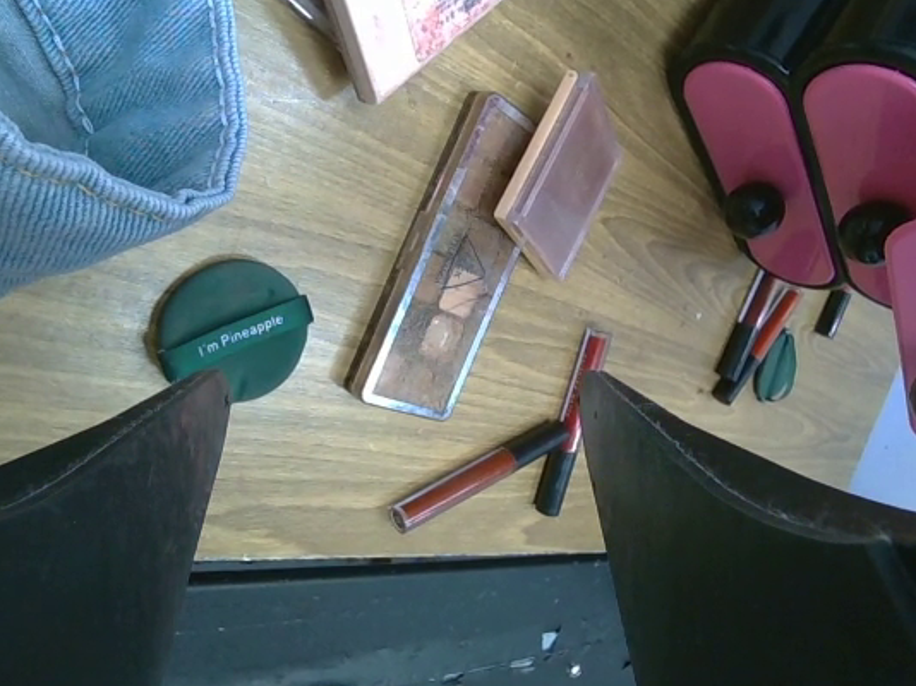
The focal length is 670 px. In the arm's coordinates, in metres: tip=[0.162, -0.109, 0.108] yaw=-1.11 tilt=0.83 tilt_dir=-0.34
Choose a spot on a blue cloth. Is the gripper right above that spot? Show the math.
Blue cloth: pixel (60, 117)
Where the gripper would land: (234, 289)
Error right in the picture ~ -0.049 m
Error up in the picture ~ 0.059 m
Picture right, in the arm's axes = (cos(yaw), sin(yaw)) = (cos(-1.11), sin(-1.11)) = (0.445, -0.896)
Picture up, in the arm's axes = (-sin(yaw), cos(yaw)) = (0.896, 0.445)
Move = error right * picture right + error up * picture up = -0.049 * (0.445, -0.896) + 0.059 * (0.896, 0.445) = (0.031, 0.070) m
New position = tip + move = (0.162, -0.109) + (0.031, 0.070) = (0.193, -0.039) m
Length of the move = sqrt(0.031**2 + 0.070**2) = 0.077 m
Lined up (within 0.02 m)? 0.077 >= 0.02, so no
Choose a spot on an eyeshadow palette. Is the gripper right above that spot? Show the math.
Eyeshadow palette: pixel (453, 266)
Where the gripper would land: (234, 289)
Error right in the picture ~ 0.088 m
Error up in the picture ~ -0.007 m (as if seen from straight overhead; perspective puts the point's pixel above the landing spot)
Picture right, in the arm's axes = (cos(yaw), sin(yaw)) = (cos(-1.11), sin(-1.11)) = (0.445, -0.896)
Picture up, in the arm's axes = (-sin(yaw), cos(yaw)) = (0.896, 0.445)
Move = error right * picture right + error up * picture up = 0.088 * (0.445, -0.896) + (-0.007) * (0.896, 0.445) = (0.033, -0.082) m
New position = tip + move = (0.162, -0.109) + (0.033, -0.082) = (0.195, -0.191) m
Length of the move = sqrt(0.033**2 + (-0.082)**2) = 0.088 m
Lined up (within 0.02 m)? 0.088 >= 0.02, so no
